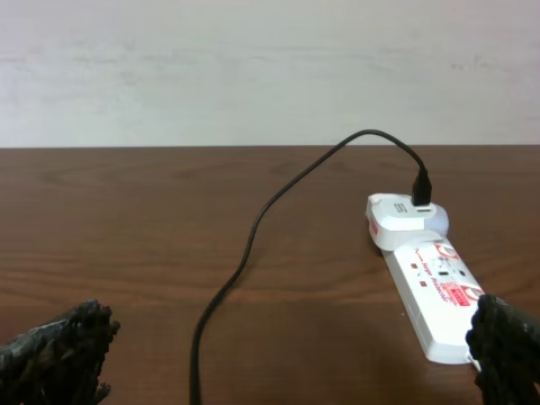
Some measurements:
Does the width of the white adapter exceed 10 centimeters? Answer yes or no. no
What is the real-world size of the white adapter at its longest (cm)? 15.8 centimeters
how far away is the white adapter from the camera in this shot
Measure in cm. 30.3 centimeters
